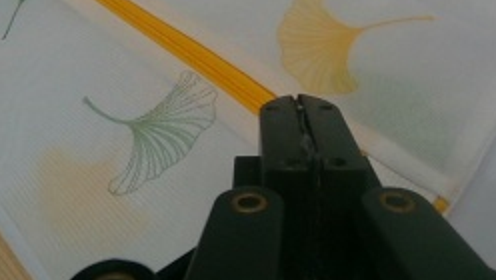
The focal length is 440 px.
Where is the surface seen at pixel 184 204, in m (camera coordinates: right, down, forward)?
(-0.022, 0.023, 0.156)

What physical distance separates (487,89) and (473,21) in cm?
3.1

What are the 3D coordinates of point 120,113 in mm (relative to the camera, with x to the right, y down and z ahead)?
(-51, -11, 178)

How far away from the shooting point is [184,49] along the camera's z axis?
18.6cm

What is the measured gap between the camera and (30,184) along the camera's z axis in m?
0.17

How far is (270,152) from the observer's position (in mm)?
82

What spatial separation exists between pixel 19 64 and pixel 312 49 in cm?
13.7

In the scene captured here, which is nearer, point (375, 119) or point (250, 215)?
point (250, 215)

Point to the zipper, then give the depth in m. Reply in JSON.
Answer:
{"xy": [137, 19], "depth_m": 0.201}

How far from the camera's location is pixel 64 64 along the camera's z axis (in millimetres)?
197

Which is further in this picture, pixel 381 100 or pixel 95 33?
pixel 95 33

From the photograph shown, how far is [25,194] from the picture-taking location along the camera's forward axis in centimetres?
17.1

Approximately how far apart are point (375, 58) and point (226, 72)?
5.8 centimetres

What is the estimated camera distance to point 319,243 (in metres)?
0.08

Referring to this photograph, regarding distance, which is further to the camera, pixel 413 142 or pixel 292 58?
pixel 292 58

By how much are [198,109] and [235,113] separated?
15mm

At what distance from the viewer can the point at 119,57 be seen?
0.19 m

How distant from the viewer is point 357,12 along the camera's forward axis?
176mm
